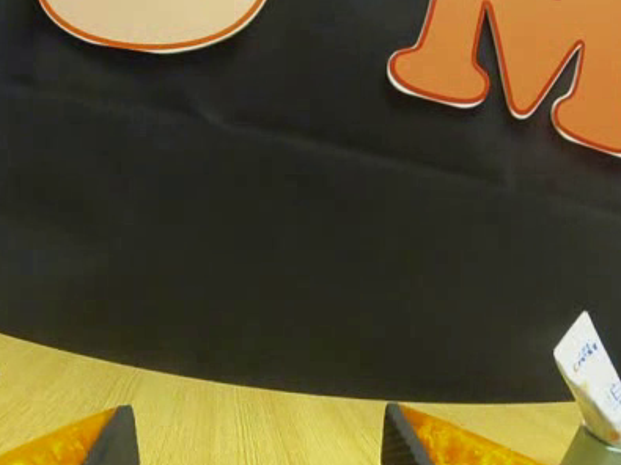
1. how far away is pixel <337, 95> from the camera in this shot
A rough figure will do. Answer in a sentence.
Pixel <337, 95> appears at a camera distance of 20 in.
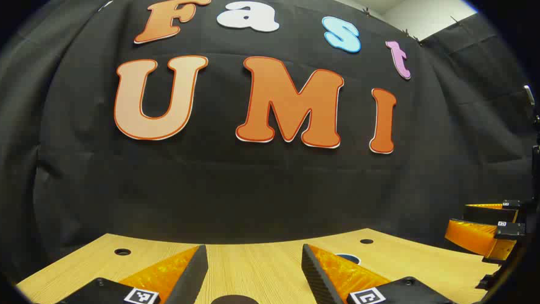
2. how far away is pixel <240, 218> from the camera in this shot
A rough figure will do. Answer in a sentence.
Pixel <240, 218> appears at a camera distance of 25 in.
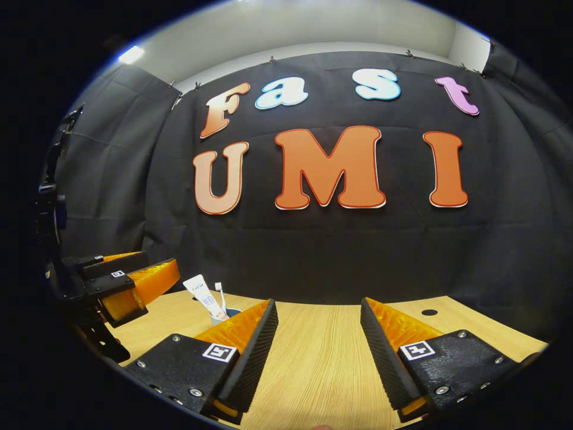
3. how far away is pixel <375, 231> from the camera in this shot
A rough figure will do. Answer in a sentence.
Pixel <375, 231> appears at a camera distance of 20 in.
